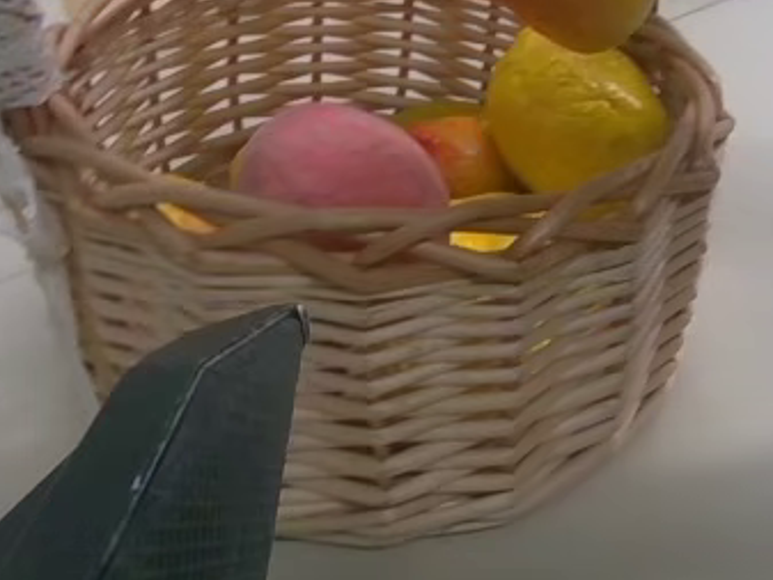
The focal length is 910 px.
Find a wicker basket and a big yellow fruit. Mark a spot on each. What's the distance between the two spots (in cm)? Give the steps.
Wicker basket: at (475, 379), depth ≈ 20.6 cm
Big yellow fruit: at (572, 115), depth ≈ 28.4 cm
Offset in the image plane ≈ 7.8 cm
Depth offset = 28.4 - 20.6 = 7.8 cm
Straight-line distance = √(offset in the image plane² + depth offset²) = √(7.8² + 7.8²) = 11.0 cm
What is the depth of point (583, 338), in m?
0.211
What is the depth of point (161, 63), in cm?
29.0
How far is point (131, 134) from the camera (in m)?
0.285
